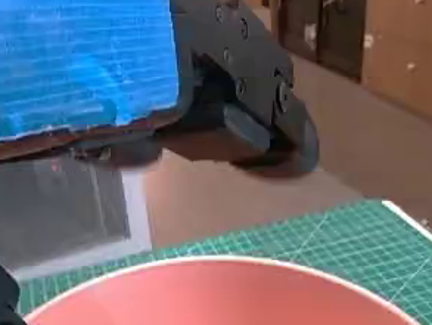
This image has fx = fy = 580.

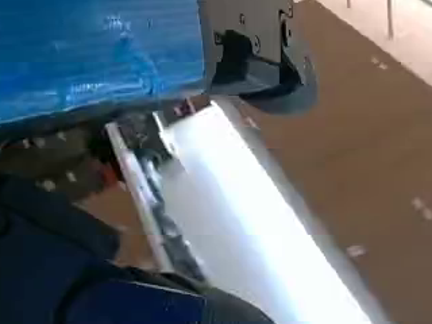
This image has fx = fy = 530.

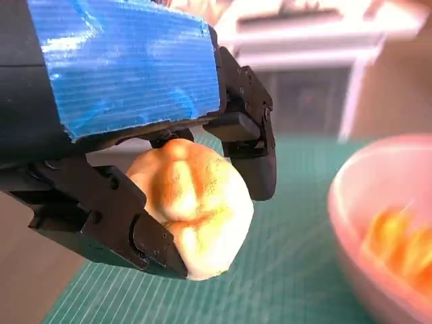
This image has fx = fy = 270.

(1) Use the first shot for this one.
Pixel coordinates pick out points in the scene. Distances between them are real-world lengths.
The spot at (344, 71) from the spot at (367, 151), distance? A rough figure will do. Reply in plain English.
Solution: Best guess: 0.9 m.
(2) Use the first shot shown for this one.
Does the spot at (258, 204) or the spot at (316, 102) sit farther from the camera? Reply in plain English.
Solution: The spot at (316, 102), it's more distant.
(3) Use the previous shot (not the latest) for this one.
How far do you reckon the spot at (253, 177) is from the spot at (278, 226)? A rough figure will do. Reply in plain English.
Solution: ~0.4 m
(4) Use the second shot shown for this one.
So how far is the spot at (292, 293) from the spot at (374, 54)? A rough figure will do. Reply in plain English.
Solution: Approximately 1.7 m.
